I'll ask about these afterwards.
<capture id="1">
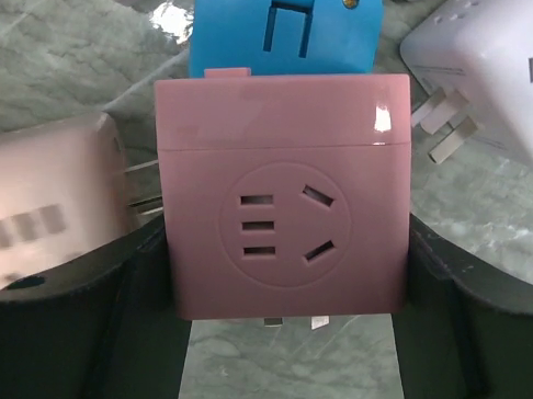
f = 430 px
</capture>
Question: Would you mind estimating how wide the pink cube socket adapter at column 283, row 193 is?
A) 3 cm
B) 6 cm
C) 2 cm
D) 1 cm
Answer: B)

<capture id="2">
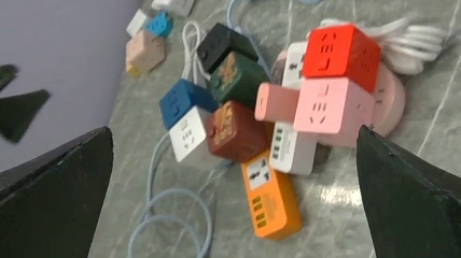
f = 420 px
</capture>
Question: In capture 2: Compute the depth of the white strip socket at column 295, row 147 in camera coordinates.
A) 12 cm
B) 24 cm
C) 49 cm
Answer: C)

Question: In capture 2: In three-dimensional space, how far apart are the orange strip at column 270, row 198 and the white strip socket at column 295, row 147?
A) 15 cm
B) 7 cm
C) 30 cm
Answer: B)

